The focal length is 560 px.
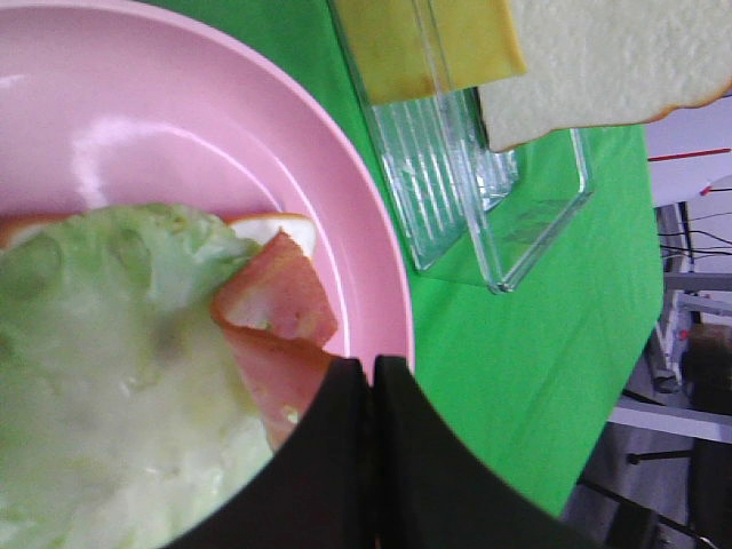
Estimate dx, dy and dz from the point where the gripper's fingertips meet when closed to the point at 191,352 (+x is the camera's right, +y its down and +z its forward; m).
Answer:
(-0.047, -0.003, 0.034)

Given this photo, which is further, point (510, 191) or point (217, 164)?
point (510, 191)

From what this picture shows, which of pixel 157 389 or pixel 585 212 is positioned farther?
pixel 585 212

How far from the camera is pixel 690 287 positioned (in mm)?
2613

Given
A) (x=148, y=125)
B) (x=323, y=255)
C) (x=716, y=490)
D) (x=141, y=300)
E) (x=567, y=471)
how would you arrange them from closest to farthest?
(x=141, y=300)
(x=148, y=125)
(x=323, y=255)
(x=567, y=471)
(x=716, y=490)

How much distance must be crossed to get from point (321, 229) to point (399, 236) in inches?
2.78

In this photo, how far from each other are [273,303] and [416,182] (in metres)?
0.139

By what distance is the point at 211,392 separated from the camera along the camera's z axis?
160mm

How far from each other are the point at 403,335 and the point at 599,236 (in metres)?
0.324

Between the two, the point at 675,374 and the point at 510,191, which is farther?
the point at 675,374

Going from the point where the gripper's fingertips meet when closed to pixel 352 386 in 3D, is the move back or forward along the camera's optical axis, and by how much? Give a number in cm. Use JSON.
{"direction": "back", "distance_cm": 2.0}

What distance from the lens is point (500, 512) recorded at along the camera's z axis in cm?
6.5

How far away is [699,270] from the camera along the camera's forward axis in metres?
2.899

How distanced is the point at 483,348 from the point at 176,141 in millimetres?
225

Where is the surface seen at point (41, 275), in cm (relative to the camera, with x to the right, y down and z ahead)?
(-7.3, 0.6, 12.9)

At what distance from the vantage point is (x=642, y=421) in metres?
1.777

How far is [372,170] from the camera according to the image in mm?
263

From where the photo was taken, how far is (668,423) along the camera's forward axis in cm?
170.3

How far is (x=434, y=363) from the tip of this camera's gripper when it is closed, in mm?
180

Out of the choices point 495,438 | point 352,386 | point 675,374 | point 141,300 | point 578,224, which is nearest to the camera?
point 352,386

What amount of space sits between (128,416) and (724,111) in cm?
168.2

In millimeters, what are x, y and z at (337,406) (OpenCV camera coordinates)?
(-4, 26, 94)

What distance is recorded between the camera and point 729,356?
2.934m

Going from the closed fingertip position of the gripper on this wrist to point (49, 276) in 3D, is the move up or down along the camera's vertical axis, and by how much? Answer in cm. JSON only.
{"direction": "up", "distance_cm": 2.6}

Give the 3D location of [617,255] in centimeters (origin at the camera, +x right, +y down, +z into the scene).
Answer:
(23.2, 0.6, 52.0)

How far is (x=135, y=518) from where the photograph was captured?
144 mm

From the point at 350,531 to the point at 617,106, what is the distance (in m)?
0.283
